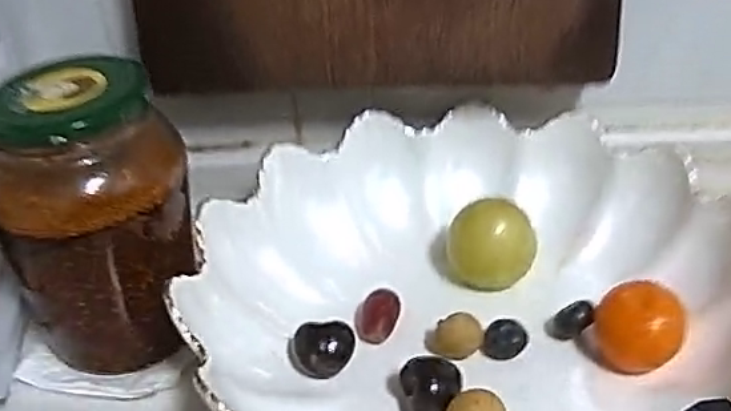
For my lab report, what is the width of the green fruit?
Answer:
1.9 in
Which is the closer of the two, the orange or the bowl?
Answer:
The orange
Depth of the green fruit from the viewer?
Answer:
16.3 in
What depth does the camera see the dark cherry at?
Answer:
14.8 in
